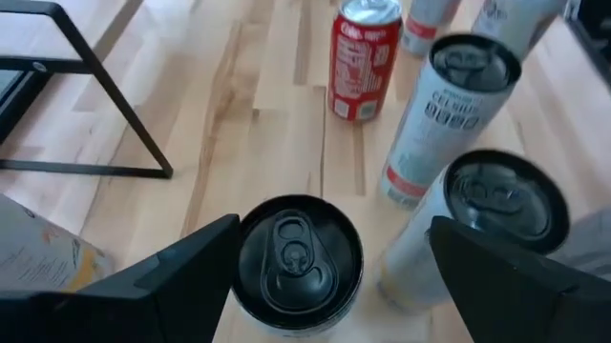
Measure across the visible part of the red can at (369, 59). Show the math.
True size ≈ 6.1 cm
Edges: (329, 56), (393, 62)
Size in pixels = √((393 − 329)² + (62 − 56)²) = 64 px
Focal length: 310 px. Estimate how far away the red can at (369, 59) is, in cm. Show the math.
Depth = focal length × true size / size in pixels = 310 × 6.1 / 64 = 29.5 cm
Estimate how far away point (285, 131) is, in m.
0.356
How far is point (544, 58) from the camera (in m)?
0.427
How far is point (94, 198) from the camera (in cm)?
30.8
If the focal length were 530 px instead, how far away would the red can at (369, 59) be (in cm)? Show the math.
Depth = focal length × true size / size in pixels = 530 × 6.1 / 64 = 50.5 cm
